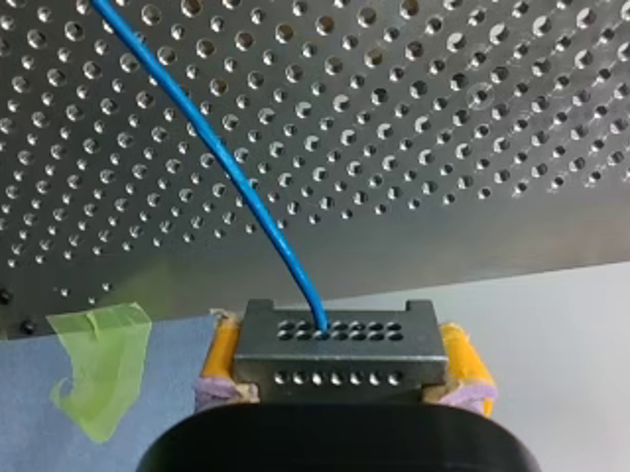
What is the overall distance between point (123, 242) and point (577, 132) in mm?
265

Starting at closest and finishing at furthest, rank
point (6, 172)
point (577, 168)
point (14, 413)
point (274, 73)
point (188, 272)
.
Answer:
point (274, 73), point (577, 168), point (6, 172), point (188, 272), point (14, 413)

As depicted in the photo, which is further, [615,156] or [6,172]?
[6,172]

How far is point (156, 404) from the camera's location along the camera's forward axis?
537 millimetres

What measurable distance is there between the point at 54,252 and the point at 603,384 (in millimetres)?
464

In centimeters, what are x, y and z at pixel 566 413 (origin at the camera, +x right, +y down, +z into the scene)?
(24.8, 17.6, 57.5)

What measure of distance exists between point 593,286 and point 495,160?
172mm

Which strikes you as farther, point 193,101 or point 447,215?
point 447,215

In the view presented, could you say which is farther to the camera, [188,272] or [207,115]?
[188,272]

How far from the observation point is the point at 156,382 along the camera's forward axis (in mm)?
525

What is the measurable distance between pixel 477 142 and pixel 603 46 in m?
0.071

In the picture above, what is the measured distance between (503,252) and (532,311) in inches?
5.04

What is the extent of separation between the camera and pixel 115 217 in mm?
357

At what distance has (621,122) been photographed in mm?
300

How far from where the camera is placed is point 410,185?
326 mm

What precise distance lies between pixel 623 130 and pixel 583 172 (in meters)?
0.028

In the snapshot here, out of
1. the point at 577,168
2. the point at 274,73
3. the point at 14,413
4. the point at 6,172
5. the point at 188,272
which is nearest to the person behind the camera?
the point at 274,73

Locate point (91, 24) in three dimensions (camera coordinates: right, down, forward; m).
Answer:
(-0.104, -0.099, 0.284)

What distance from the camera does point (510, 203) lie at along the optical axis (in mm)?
329

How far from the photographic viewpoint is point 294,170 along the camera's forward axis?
325 mm

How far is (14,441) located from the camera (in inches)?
21.78

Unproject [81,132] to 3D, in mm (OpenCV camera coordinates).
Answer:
(-123, -54, 320)

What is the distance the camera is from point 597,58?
27.8cm
